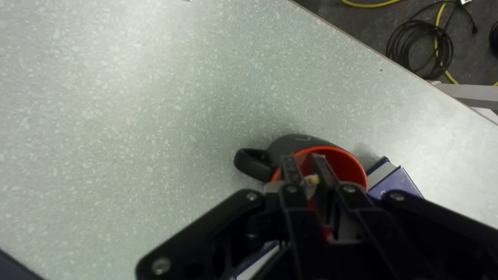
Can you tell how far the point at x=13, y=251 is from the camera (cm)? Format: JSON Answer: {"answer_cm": 30.8}
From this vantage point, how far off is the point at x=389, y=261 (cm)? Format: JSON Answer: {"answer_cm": 7.7}
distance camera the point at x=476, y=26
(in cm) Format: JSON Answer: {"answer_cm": 104.7}
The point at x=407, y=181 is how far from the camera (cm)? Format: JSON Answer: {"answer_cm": 30.7}
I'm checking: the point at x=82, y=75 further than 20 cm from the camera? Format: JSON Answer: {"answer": true}
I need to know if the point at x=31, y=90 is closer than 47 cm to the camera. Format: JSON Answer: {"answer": true}
